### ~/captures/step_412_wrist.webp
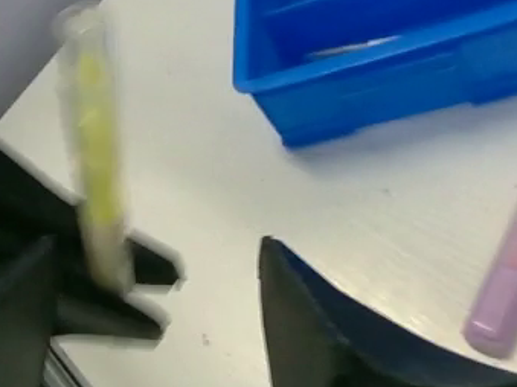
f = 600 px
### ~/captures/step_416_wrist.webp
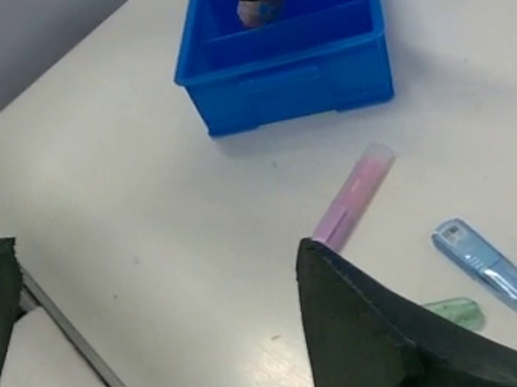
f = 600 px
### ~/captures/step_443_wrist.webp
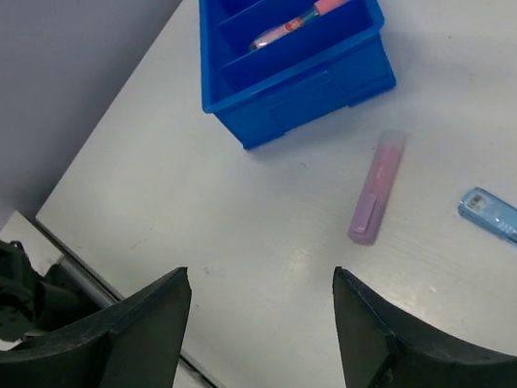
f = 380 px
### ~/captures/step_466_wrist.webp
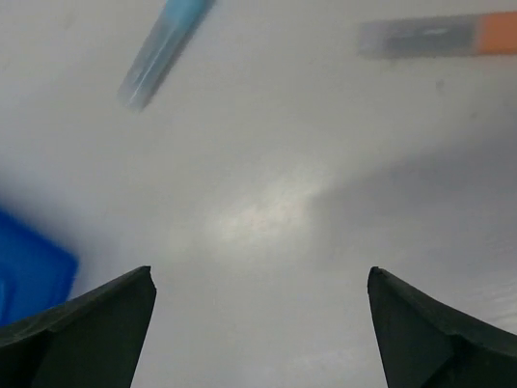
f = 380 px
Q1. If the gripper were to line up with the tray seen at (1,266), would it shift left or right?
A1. left

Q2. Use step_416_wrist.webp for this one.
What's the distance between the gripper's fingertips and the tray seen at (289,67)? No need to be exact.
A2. around 425 mm

